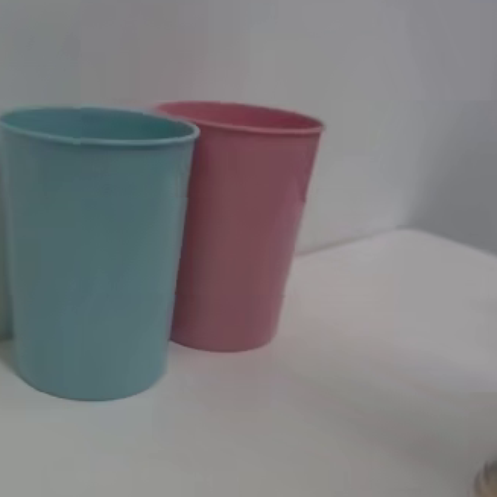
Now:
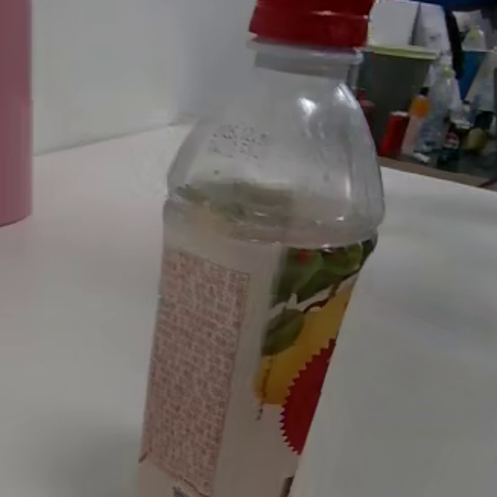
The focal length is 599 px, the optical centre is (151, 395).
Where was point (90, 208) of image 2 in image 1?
[330, 334]
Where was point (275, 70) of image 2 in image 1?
out of view
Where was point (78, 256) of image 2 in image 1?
[323, 390]
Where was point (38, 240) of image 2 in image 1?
[287, 369]
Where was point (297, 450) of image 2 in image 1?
out of view
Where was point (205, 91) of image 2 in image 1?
[442, 197]
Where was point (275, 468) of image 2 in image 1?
out of view
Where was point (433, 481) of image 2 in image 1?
out of view
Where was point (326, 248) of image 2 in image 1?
out of view
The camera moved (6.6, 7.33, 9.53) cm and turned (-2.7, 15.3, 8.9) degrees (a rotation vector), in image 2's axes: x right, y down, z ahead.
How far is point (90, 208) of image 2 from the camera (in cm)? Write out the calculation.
In image 1: (330, 334)
Lens distortion: small
With the camera's turn undone = (330, 334) rotated by (2.7, -15.3, -8.9) degrees = (153, 294)
Shift in y = 294 - 208 = 86 px
Pixels from centre = 294 - 395 = -101 px
Depth = (focal length × move down - pixels from centre × move ahead) / shift = (599 × 7.33 - (-101) × 9.53) / 86 = (4390.67 - (-962.53)) / 86 = 5353.2 / 86 = 62.2 cm
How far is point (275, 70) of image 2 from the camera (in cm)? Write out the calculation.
In image 1: out of view, so can't triangulate
Depth ≈ 15.8 cm
